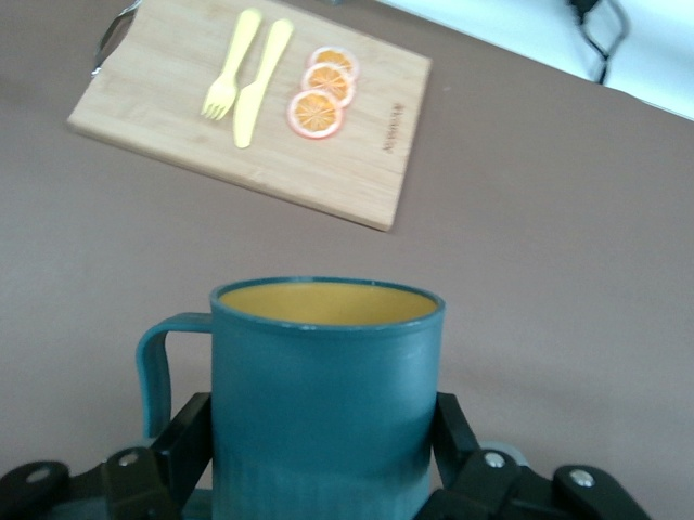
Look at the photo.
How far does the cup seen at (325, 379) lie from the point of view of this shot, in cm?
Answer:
approximately 10.5 cm
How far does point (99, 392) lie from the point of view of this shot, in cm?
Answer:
approximately 34.2 cm
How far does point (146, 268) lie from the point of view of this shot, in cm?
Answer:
approximately 38.2 cm
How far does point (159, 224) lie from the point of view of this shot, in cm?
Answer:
approximately 39.7 cm
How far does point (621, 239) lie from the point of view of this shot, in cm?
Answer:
approximately 50.9 cm
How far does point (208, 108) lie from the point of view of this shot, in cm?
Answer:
approximately 42.6 cm
